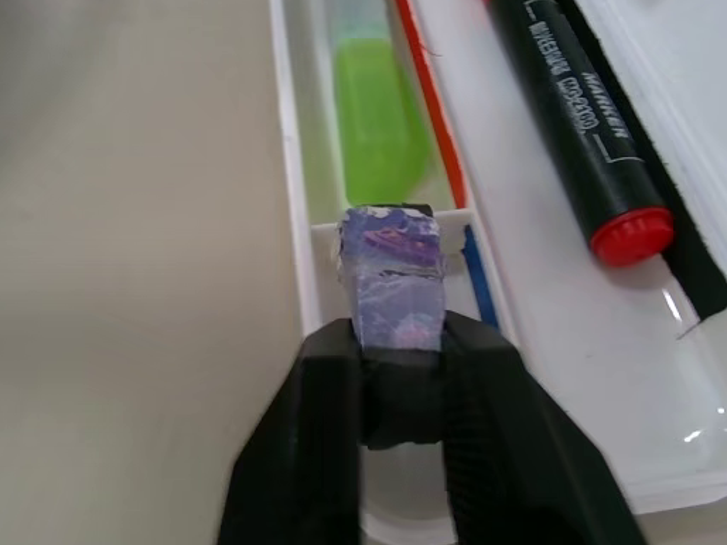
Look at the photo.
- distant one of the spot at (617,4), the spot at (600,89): the spot at (617,4)
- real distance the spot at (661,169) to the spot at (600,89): 0.025 m
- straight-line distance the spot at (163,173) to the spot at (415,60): 0.080 m
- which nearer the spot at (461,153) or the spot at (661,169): the spot at (661,169)
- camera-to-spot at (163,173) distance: 0.160 m
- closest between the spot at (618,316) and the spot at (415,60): the spot at (618,316)
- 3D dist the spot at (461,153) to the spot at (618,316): 0.060 m
